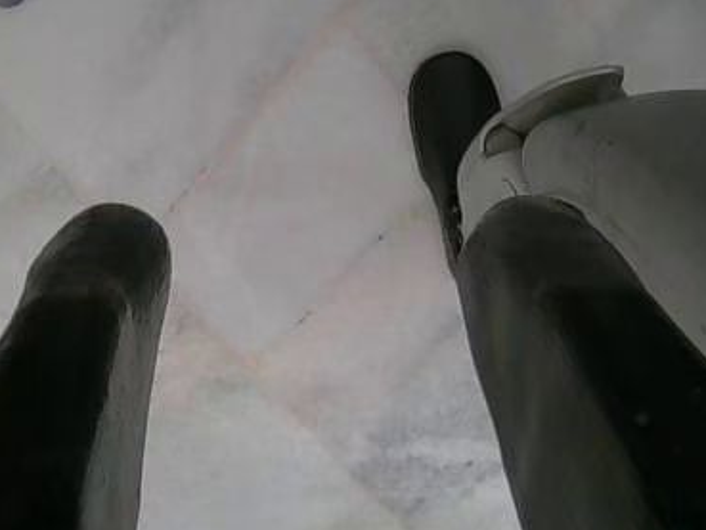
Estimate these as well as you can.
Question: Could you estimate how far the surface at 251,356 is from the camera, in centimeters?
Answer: 66.8 centimeters or so.

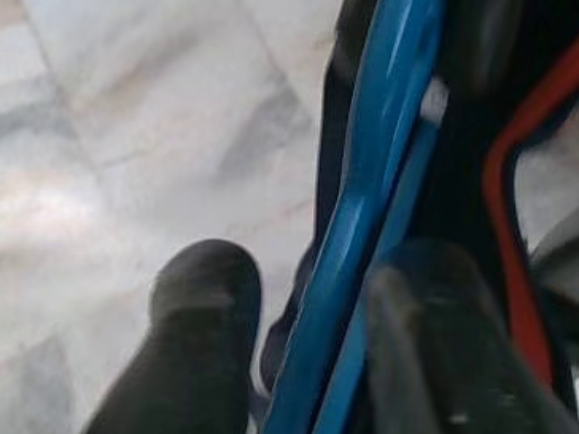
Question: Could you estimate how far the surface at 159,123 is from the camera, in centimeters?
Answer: 95.4 centimeters or so.

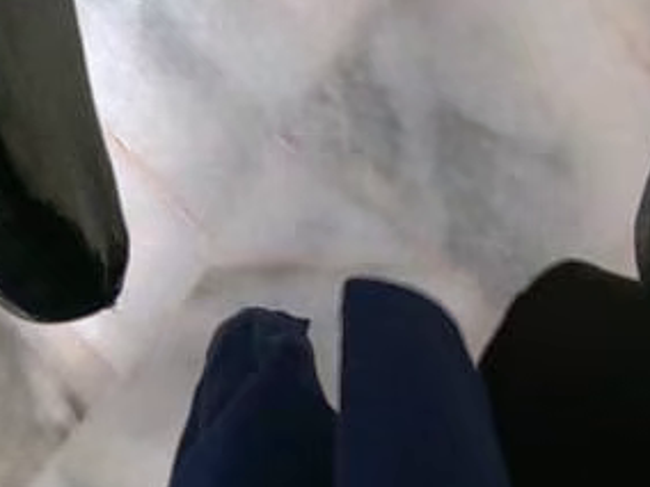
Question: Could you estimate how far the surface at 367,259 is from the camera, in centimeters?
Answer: 69.1 centimeters or so.

